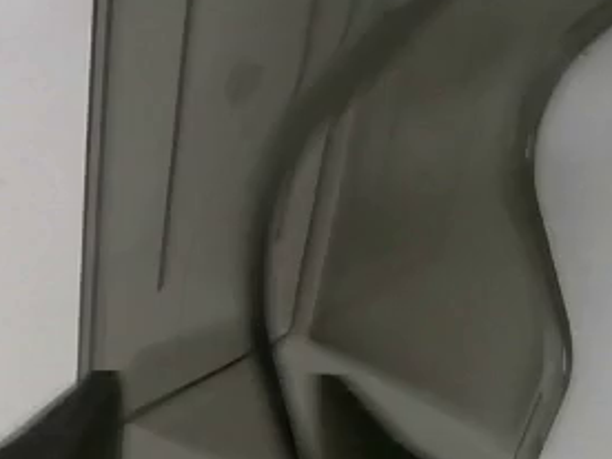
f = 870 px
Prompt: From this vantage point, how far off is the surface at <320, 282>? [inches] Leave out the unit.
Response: 7.6

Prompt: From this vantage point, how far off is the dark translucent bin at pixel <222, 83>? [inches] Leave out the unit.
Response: 6.9

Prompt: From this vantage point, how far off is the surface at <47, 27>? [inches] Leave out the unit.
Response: 9.2

